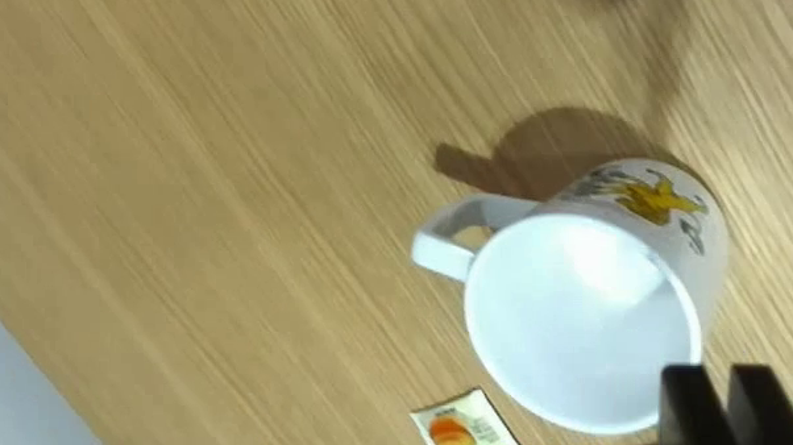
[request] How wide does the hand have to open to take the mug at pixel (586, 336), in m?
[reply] Just about 0.102 meters.
